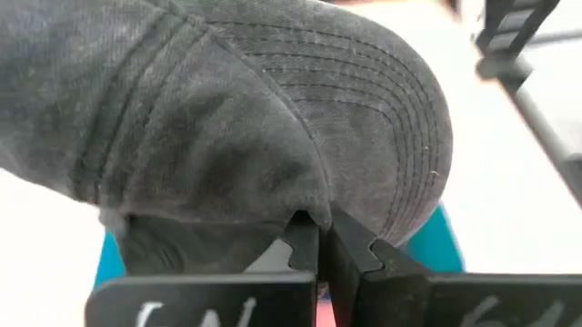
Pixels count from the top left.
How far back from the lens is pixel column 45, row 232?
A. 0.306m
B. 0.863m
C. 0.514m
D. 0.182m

A.

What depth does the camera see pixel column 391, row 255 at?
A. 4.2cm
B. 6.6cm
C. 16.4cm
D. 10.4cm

B.

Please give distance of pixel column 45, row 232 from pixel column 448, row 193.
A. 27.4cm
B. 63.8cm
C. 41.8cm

C.

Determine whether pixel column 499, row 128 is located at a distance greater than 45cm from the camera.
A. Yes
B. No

B.

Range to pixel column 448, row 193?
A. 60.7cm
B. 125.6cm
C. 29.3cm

C.

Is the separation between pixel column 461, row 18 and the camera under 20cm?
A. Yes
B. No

B.

